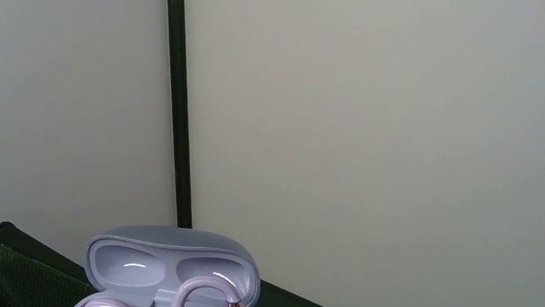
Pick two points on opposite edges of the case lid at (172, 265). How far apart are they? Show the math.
Actual size ~ 2.2 cm
Edge pixels: (172, 227), (172, 295)
Apparent size = 295 - 227 = 68 px
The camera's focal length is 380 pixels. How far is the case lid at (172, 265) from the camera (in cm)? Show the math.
Distance = focal length * actual size / apparent size = 380 * 2.2 / 68 = 12.3 cm
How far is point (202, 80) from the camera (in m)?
0.896
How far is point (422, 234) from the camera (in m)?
0.652
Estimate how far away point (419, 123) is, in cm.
62.0
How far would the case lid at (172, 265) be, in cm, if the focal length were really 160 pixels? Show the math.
Distance = focal length * actual size / apparent size = 160 * 2.2 / 68 = 5.2 cm
